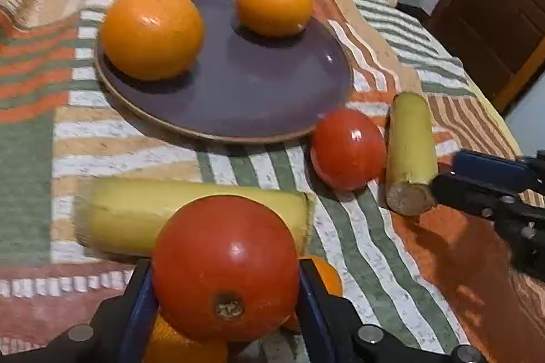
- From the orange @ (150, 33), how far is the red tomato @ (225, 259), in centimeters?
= 14.9
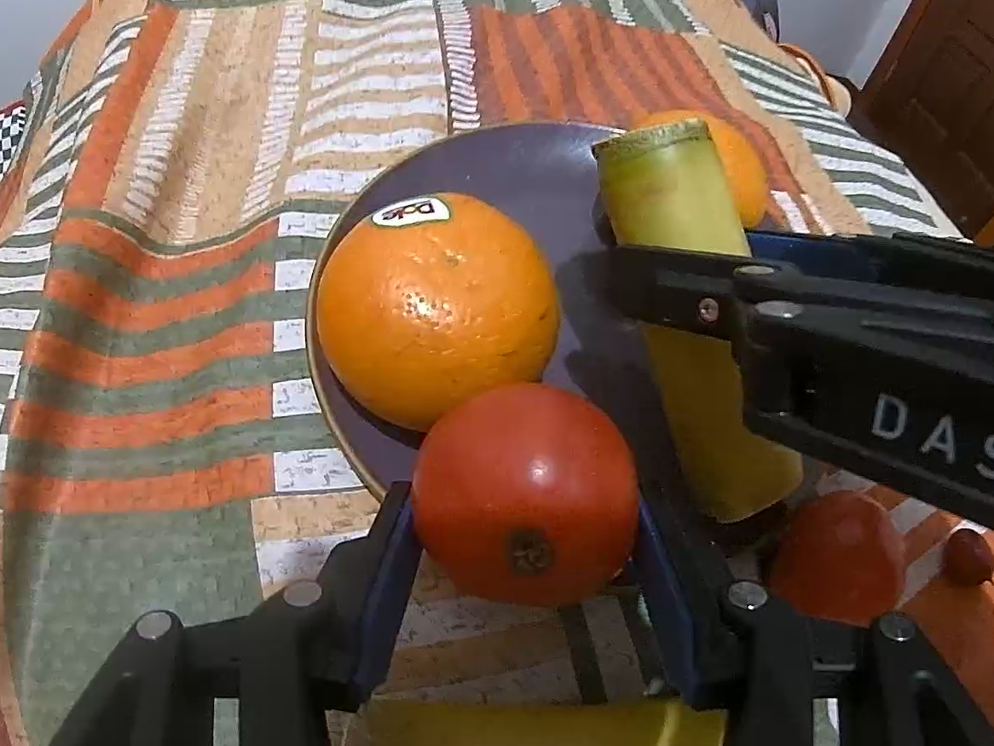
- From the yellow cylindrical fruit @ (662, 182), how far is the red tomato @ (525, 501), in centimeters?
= 8.5
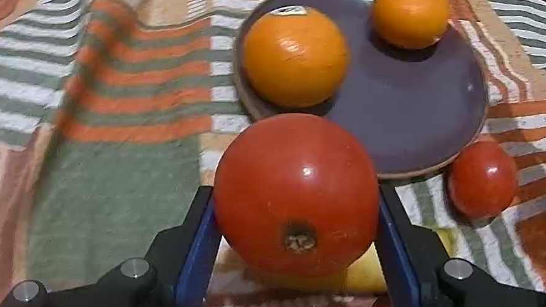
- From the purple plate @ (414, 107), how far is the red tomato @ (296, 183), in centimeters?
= 19.7
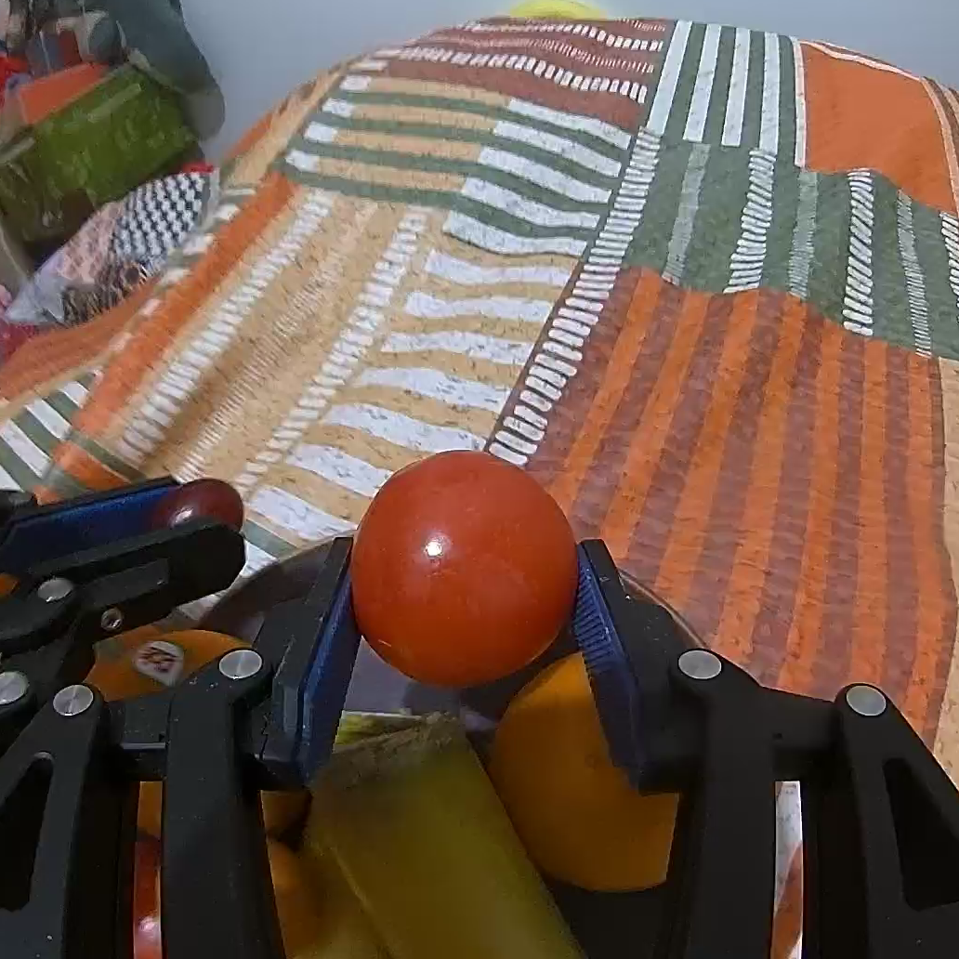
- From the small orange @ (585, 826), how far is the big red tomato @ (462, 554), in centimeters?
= 6.9
